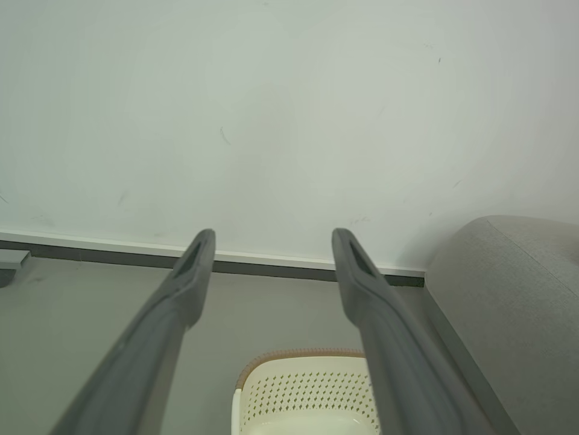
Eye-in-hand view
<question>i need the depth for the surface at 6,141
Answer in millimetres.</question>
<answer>486 millimetres</answer>
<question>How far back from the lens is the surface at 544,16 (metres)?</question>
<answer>0.562 metres</answer>
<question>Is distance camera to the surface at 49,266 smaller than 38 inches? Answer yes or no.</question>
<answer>yes</answer>
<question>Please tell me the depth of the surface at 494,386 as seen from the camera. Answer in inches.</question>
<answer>21.2 inches</answer>
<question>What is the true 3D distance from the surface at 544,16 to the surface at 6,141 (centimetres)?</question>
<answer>105.4 centimetres</answer>
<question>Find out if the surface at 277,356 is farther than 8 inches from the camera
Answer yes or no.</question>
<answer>yes</answer>
